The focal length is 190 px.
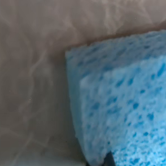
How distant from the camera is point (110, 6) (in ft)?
0.211

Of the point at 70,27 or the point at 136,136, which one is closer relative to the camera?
the point at 70,27

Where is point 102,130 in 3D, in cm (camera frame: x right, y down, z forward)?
(0.8, 1.6, 7.3)

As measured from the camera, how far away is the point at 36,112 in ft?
0.238

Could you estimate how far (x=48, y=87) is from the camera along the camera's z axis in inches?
2.72

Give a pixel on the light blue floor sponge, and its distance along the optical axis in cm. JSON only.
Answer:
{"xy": [152, 98], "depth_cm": 7.3}

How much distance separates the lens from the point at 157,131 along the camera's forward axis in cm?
8.5

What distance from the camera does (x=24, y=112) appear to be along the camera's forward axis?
70 millimetres

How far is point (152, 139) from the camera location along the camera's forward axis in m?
0.087

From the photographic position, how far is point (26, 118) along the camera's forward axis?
0.234 ft

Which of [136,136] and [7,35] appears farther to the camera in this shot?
[136,136]

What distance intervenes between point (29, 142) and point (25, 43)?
38 millimetres

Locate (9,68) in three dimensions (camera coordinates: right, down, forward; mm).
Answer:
(-22, -5, 59)

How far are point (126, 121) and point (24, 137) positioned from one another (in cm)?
3.9

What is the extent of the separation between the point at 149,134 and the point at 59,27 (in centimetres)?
5.9

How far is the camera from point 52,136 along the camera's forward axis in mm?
82
